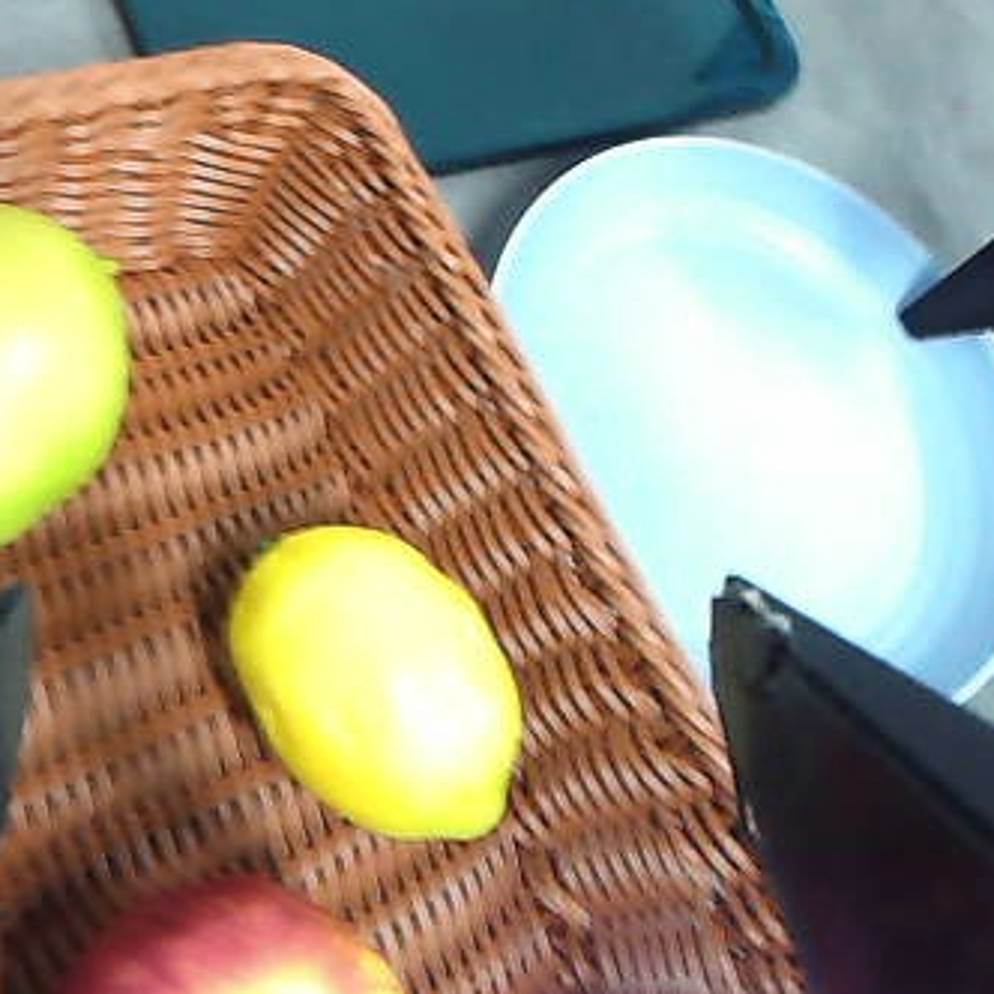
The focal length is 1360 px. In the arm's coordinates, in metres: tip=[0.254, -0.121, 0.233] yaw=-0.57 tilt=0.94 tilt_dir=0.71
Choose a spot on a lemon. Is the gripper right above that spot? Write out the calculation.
Lemon: pixel (375, 678)
Going straight down, the gripper lands at: (19, 959)
Offset right in the image ≈ 0.062 m
Offset up in the image ≈ 0.052 m
Image right, in the arm's axes = (cos(yaw), sin(yaw)) = (cos(-0.57), sin(-0.57)) = (0.842, -0.540)
Image up, in the arm's axes = (-sin(yaw), cos(yaw)) = (0.540, 0.842)
Move = offset right × image right + offset up × image up = 0.062 × (0.842, -0.540) + 0.052 × (0.540, 0.842) = (0.080, 0.010) m
New position = tip + move = (0.254, -0.121) + (0.080, 0.010) = (0.334, -0.111) m
Distance to move = √(0.080² + 0.010²) = 0.081 m
Lined up (within 0.02 m)? 0.081 ≥ 0.02, so no
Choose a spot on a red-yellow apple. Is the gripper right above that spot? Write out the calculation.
Red-yellow apple: pixel (235, 980)
Going straight down, the gripper lands at: (19, 959)
Offset right in the image ≈ 0.036 m
Offset up in the image ≈ -0.009 m
Image right, in the arm's axes = (cos(yaw), sin(yaw)) = (cos(-0.57), sin(-0.57)) = (0.842, -0.540)
Image up, in the arm's axes = (-sin(yaw), cos(yaw)) = (0.540, 0.842)
Move = offset right × image right + offset up × image up = 0.036 × (0.842, -0.540) + (-0.009) × (0.540, 0.842) = (0.025, -0.027) m
New position = tip + move = (0.254, -0.121) + (0.025, -0.027) = (0.279, -0.148) m
Distance to move = √(0.025² + (-0.027)²) = 0.037 m
Lined up (within 0.02 m)? 0.037 ≥ 0.02, so no
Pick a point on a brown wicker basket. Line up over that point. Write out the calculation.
Brown wicker basket: pixel (291, 199)
Going straight down, the gripper lands at: (19, 959)
Offset right in the image ≈ 0.046 m
Offset up in the image ≈ 0.195 m
Image right, in the arm's axes = (cos(yaw), sin(yaw)) = (cos(-0.57), sin(-0.57)) = (0.842, -0.540)
Image up, in the arm's axes = (-sin(yaw), cos(yaw)) = (0.540, 0.842)
Move = offset right × image right + offset up × image up = 0.046 × (0.842, -0.540) + 0.195 × (0.540, 0.842) = (0.144, 0.139) m
New position = tip + move = (0.254, -0.121) + (0.144, 0.139) = (0.398, 0.018) m
Distance to move = √(0.144² + 0.139²) = 0.200 m
Lined up already (within 0.02 m)? 0.200 ≥ 0.02, so no
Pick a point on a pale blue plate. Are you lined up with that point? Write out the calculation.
Pale blue plate: pixel (744, 378)
Going straight down, the gripper lands at: (19, 959)
Offset right in the image ≈ 0.222 m
Offset up in the image ≈ 0.189 m
Image right, in the arm's axes = (cos(yaw), sin(yaw)) = (cos(-0.57), sin(-0.57)) = (0.842, -0.540)
Image up, in the arm's axes = (-sin(yaw), cos(yaw)) = (0.540, 0.842)
Move = offset right × image right + offset up × image up = 0.222 × (0.842, -0.540) + 0.189 × (0.540, 0.842) = (0.289, 0.039) m
New position = tip + move = (0.254, -0.121) + (0.289, 0.039) = (0.543, -0.082) m
Distance to move = √(0.289² + 0.039²) = 0.292 m
Lined up (within 0.02 m)? 0.292 ≥ 0.02, so no
